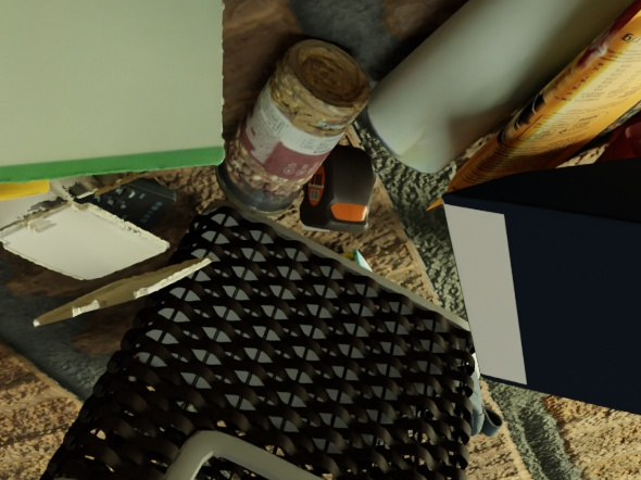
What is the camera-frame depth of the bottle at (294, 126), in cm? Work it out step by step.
Opposite edges: (345, 51), (235, 203)
Real size parallel to the image plane ≈ 11.4 cm
Size in pixels = √((345 − 235)² + (203 − 51)²) = 188 px
Focal length ≈ 1000 px
Distance from the camera = focal length × real size / size in pixels = 1000 × 11.4 / 188 = 60.6 cm
